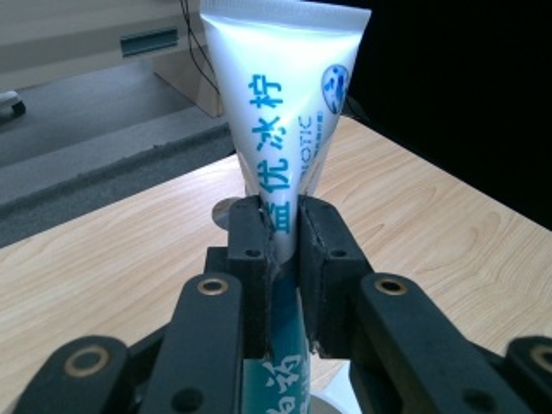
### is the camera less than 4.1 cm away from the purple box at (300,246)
no purple box visible

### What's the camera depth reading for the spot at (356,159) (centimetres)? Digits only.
47.3

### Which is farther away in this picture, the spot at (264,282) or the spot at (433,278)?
spot at (433,278)

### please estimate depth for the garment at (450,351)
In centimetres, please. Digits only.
not in this picture

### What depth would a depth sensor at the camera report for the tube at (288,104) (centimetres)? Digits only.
9.5

